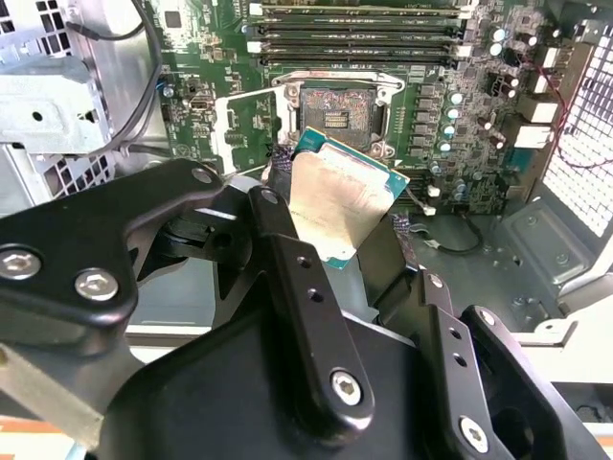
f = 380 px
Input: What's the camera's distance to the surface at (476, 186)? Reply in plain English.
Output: 0.343 m, roughly.
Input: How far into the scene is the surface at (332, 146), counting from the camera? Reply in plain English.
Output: 0.137 m or so.
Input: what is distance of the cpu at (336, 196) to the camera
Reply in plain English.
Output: 0.146 m or so.
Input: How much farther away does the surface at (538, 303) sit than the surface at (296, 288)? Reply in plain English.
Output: I'd say 0.173 m.
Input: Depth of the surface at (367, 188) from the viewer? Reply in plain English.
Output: Maybe 0.143 m.
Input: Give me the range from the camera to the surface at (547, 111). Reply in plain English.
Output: 0.274 m.
